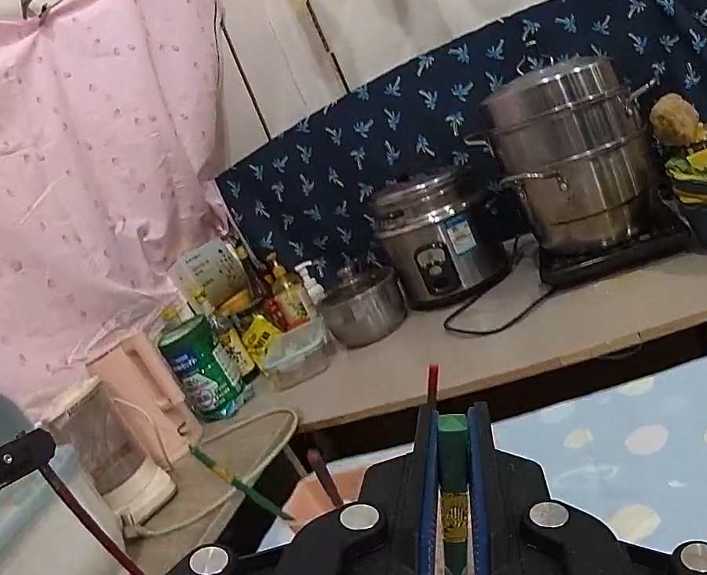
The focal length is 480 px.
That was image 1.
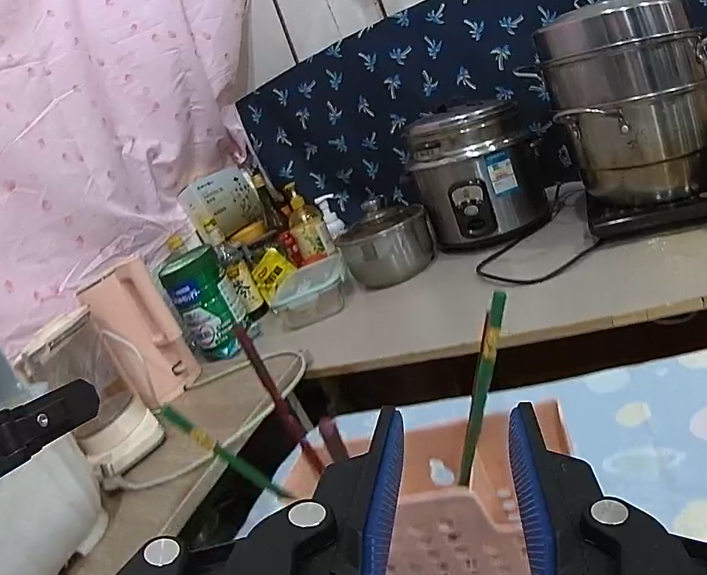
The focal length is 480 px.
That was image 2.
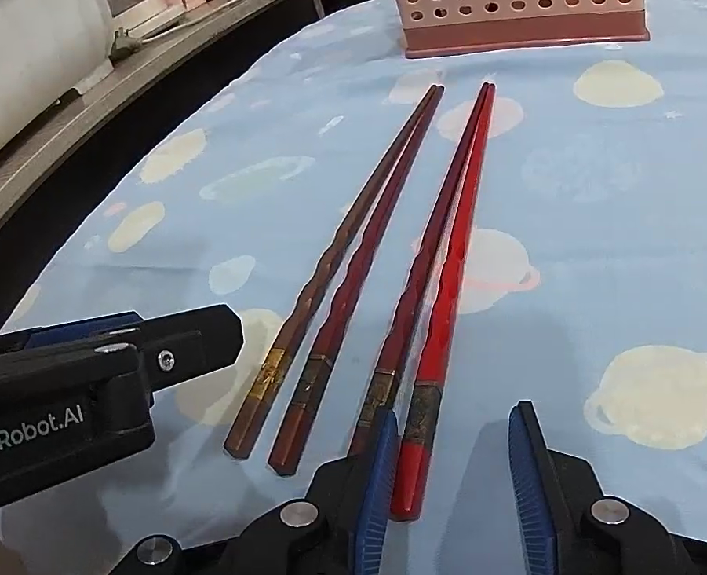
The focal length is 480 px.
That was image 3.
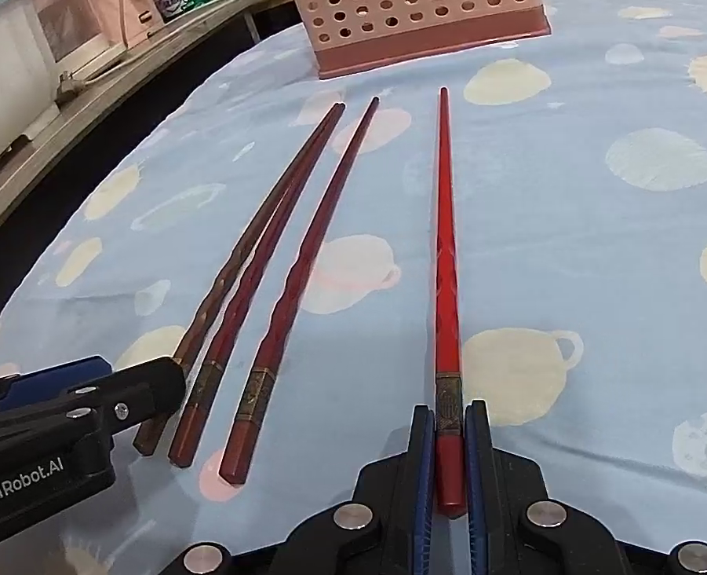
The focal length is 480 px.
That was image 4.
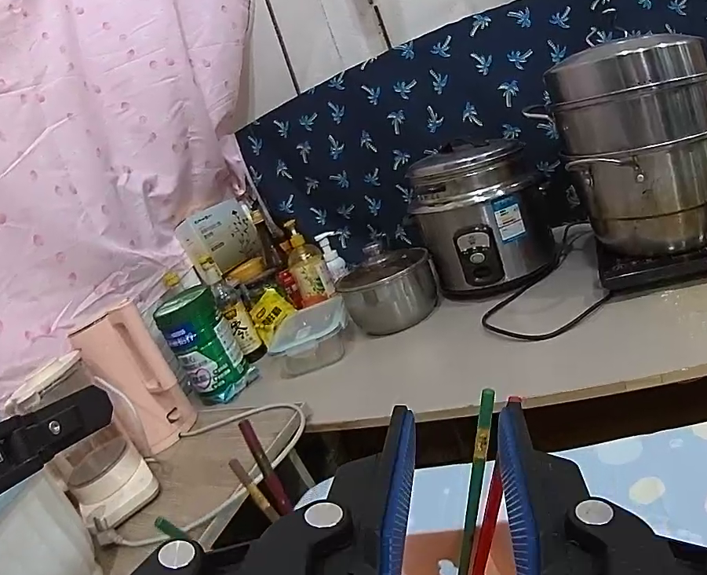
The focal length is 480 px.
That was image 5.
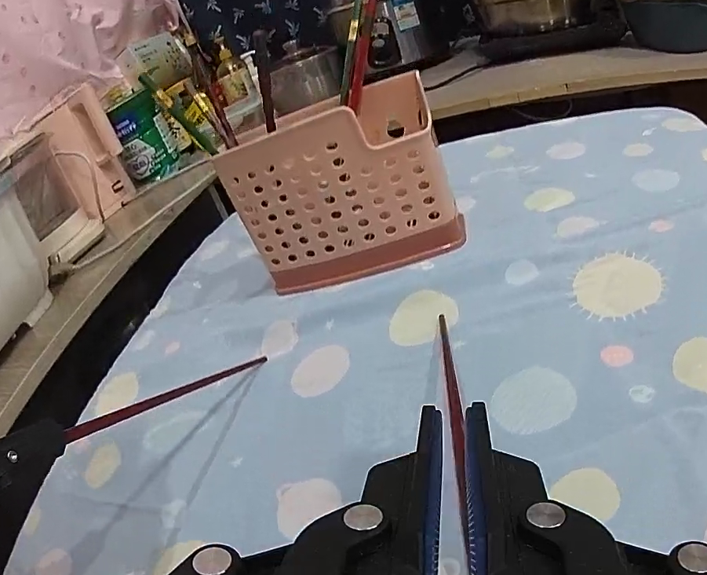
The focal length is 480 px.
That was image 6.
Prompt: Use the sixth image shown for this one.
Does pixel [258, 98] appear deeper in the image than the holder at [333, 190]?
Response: Yep

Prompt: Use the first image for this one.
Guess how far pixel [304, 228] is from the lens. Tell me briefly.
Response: Close to 1.399 m.

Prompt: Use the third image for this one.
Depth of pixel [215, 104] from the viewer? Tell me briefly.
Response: Roughly 0.419 m.

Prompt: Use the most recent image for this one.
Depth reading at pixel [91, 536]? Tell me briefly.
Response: Approximately 0.301 m.

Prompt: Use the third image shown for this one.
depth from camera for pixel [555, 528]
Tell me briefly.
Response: 0.070 m from the camera.

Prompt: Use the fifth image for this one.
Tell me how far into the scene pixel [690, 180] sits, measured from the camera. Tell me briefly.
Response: It's roughly 0.549 m from the lens.

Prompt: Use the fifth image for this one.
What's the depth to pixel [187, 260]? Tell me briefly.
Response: Depth: 1.147 m.

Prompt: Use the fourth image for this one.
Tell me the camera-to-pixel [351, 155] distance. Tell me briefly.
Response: It's 0.250 m away.

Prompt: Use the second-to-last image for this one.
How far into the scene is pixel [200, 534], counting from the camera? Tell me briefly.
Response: Looks like 0.493 m.

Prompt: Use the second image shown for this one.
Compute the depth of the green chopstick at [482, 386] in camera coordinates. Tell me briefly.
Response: Looks like 0.274 m.

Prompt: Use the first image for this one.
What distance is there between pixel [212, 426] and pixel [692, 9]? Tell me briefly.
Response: ~1.359 m

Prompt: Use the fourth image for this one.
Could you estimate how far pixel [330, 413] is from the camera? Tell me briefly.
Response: Around 0.145 m.

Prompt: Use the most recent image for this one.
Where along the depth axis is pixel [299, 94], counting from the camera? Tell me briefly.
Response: Around 0.982 m.

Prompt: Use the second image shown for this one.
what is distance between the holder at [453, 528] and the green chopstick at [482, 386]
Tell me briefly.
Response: It's about 0.086 m.

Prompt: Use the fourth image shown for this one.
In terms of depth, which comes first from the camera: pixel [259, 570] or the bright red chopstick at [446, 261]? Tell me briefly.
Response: Going with pixel [259, 570].

